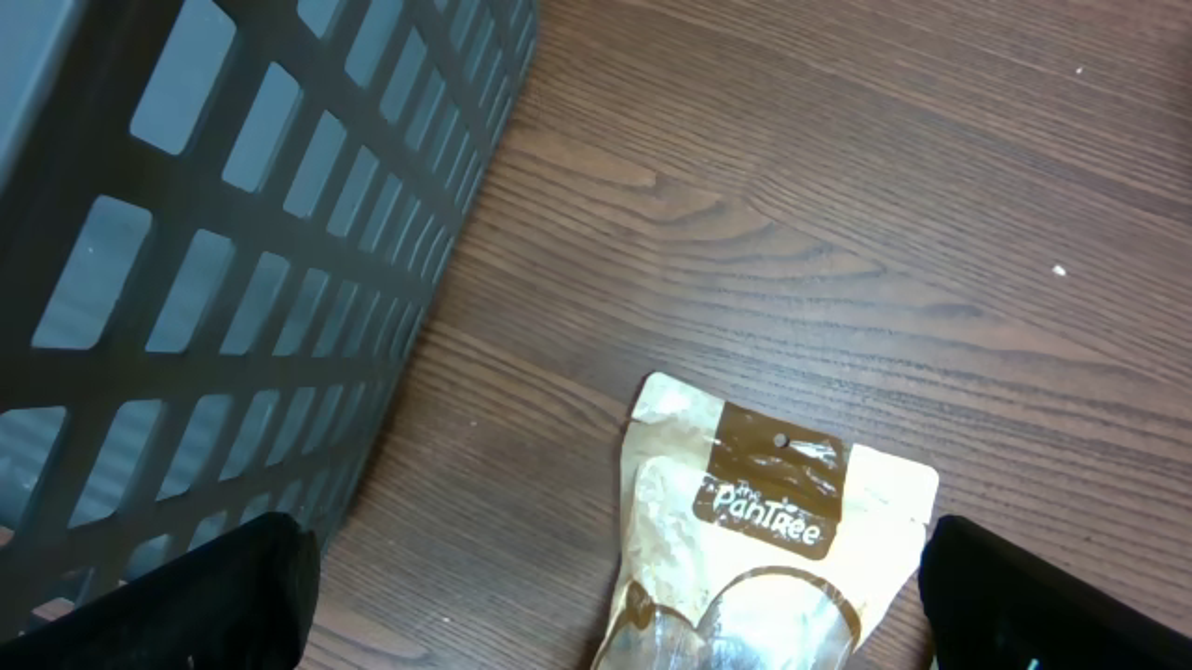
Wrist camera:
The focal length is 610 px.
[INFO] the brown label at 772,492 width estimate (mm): 69
